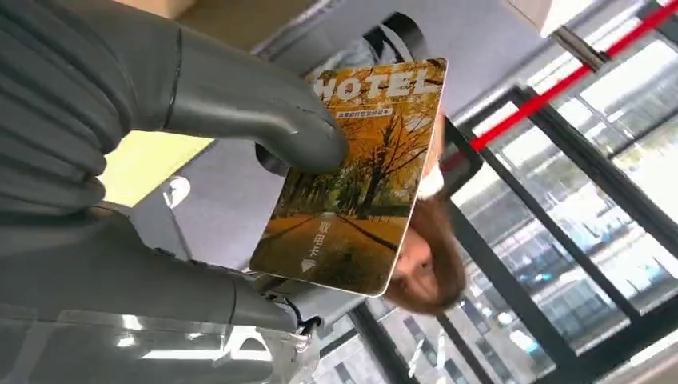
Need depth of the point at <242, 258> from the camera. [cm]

362 cm.

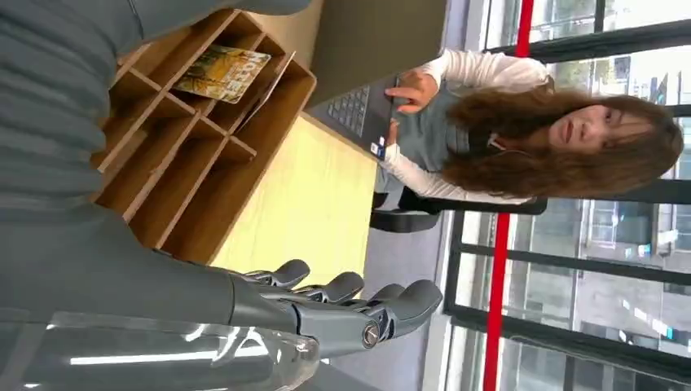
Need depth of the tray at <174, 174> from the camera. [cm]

27 cm.

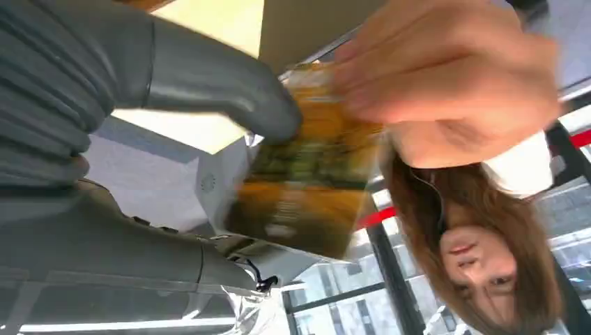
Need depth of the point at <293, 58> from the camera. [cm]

23 cm.

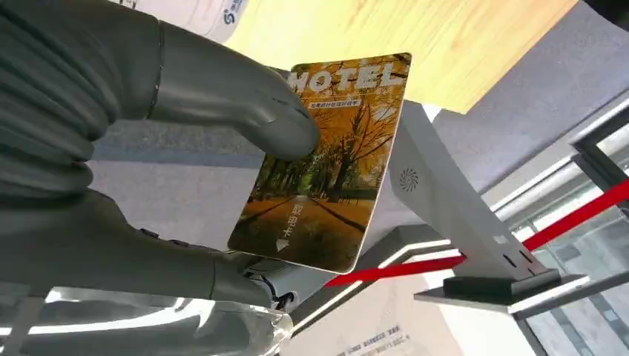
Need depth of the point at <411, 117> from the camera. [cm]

139 cm.

